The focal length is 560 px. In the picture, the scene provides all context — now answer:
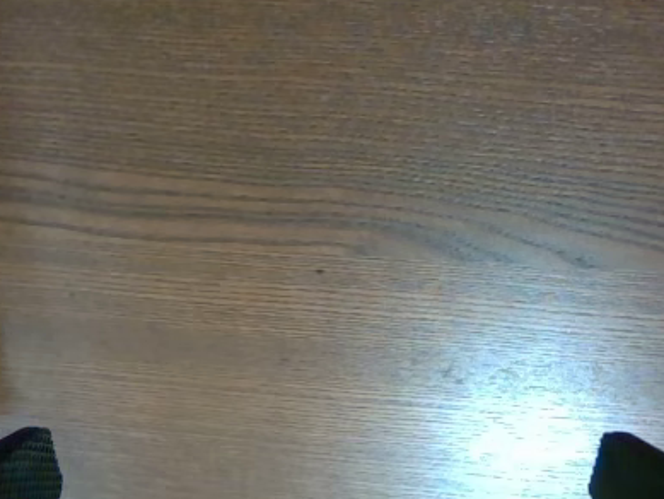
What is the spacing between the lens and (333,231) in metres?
0.234

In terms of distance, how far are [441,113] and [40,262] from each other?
18.5cm

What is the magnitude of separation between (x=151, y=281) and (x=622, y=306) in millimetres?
206

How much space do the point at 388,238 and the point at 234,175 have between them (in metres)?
0.069

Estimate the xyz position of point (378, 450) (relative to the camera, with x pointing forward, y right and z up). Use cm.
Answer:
(26.9, 2.2, -9.8)

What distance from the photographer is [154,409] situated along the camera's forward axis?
26.7 cm

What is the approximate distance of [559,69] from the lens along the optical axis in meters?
0.211

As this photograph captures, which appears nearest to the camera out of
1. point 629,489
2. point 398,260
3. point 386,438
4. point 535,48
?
point 629,489

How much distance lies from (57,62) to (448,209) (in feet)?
0.548

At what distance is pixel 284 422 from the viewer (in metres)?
0.266

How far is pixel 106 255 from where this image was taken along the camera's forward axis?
0.793ft

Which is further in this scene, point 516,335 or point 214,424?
point 214,424

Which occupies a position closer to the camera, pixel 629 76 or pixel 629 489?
pixel 629 489

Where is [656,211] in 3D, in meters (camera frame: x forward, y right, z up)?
(0.227, 0.132, 0.016)

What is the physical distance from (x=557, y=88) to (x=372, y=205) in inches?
3.30

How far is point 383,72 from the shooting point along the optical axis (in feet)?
0.701

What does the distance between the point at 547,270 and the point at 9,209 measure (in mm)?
233

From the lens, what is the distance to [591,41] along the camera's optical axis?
0.208m

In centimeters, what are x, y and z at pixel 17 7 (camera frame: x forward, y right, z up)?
(21.1, -12.1, 9.3)

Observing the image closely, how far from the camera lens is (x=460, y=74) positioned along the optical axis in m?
0.213

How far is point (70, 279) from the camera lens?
24.6cm

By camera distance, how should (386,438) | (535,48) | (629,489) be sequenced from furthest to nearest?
1. (386,438)
2. (535,48)
3. (629,489)

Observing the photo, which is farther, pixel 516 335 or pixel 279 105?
pixel 516 335
